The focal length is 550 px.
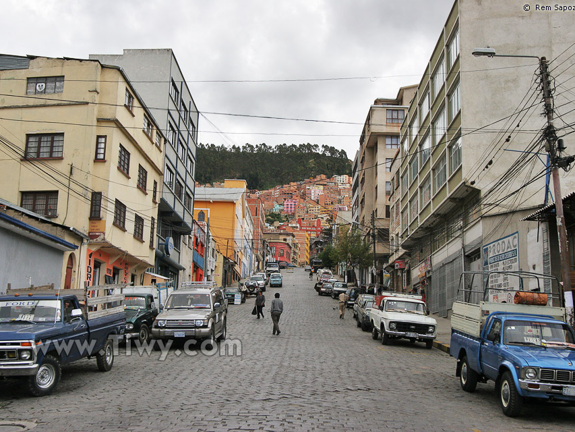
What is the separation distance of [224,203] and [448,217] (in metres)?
38.6

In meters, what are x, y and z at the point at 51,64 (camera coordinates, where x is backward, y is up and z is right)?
(-26.98, 7.49, -11.69)

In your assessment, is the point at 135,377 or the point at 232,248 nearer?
the point at 135,377

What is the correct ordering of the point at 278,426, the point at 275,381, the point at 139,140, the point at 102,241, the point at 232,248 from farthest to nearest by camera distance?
the point at 232,248 > the point at 139,140 > the point at 102,241 > the point at 275,381 > the point at 278,426

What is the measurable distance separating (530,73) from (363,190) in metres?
41.4

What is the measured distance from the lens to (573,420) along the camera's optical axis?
29.8ft

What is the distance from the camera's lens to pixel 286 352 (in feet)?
53.8

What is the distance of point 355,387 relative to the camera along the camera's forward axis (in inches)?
427

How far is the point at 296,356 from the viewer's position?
15323 millimetres

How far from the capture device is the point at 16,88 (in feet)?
89.1

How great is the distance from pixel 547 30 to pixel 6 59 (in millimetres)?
27086

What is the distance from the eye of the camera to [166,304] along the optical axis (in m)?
18.0

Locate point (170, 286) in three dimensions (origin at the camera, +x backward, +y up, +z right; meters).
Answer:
(-29.23, -3.77, -6.25)

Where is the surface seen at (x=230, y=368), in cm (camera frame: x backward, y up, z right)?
(-1289, -360, -134)

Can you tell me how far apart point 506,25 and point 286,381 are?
930 inches

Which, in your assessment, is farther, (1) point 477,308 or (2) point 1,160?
(2) point 1,160

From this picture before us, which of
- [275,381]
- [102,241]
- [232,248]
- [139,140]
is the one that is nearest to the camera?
[275,381]

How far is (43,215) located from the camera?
25829mm

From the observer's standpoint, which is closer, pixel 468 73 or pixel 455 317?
pixel 455 317

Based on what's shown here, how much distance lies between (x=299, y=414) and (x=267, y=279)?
197 ft

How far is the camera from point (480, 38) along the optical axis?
27423 mm

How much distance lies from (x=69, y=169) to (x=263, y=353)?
15467 millimetres

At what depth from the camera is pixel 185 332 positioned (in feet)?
53.6
